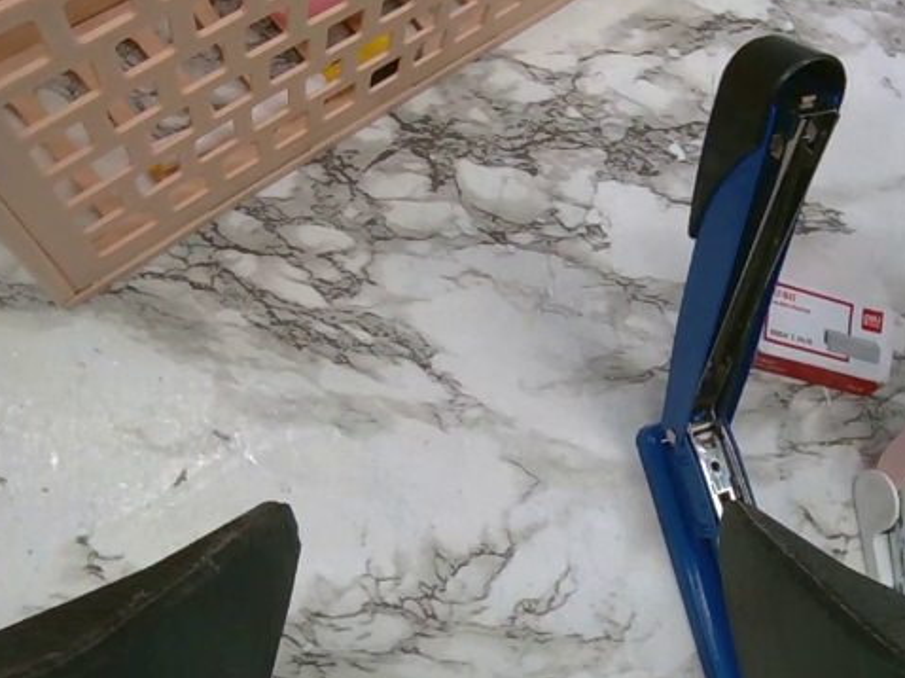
**Moving forward 20cm along where it's aimed, does the hand stay short of the stapler at pixel 733,315? True or false?**
false

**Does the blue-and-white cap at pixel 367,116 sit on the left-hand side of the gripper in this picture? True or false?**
not in the image

